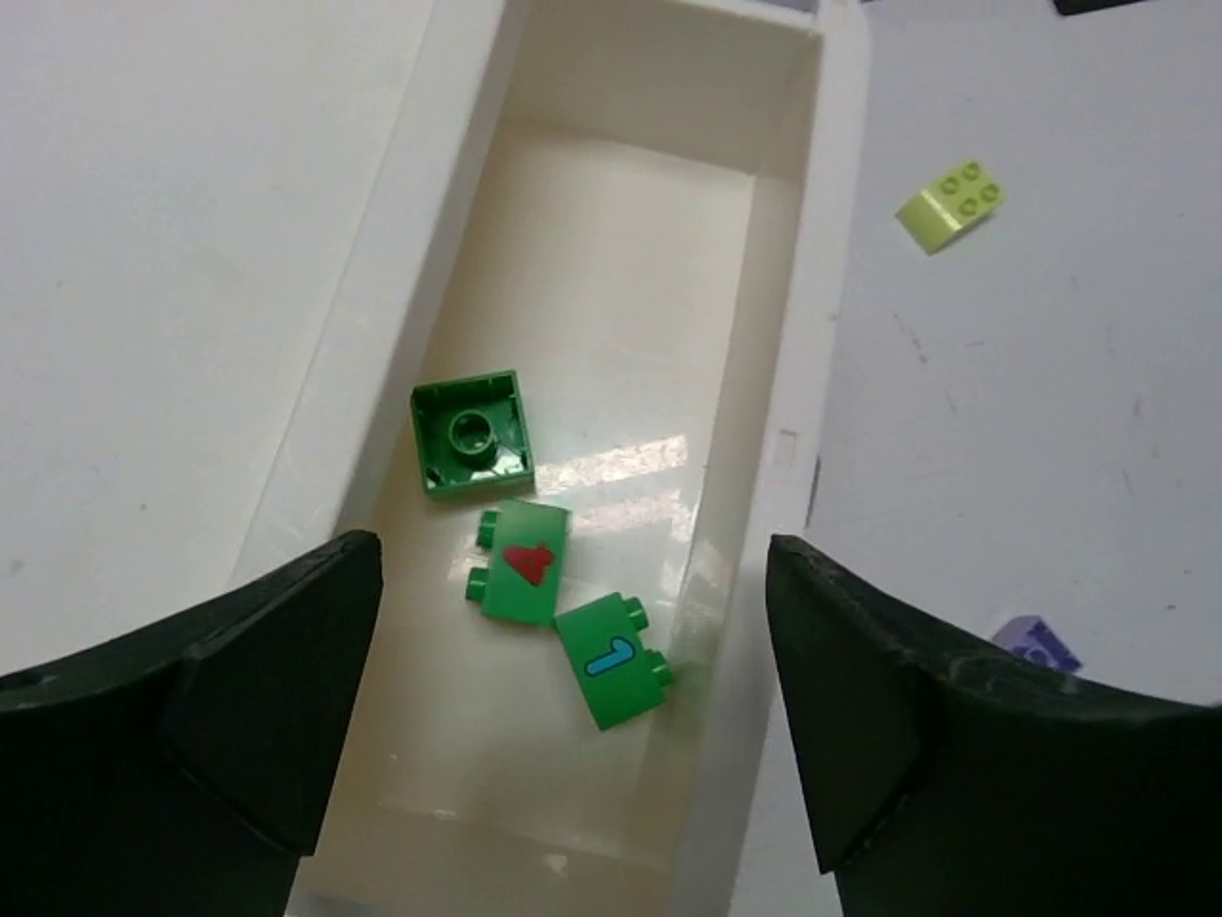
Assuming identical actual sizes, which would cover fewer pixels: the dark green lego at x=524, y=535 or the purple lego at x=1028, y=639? The purple lego.
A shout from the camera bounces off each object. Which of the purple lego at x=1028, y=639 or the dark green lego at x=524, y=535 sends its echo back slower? The purple lego.
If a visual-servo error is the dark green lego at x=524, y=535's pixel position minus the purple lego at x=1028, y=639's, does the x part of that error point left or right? Left.
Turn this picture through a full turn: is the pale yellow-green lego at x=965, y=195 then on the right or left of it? Right.
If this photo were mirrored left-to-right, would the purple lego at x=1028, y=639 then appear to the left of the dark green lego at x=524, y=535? Yes.
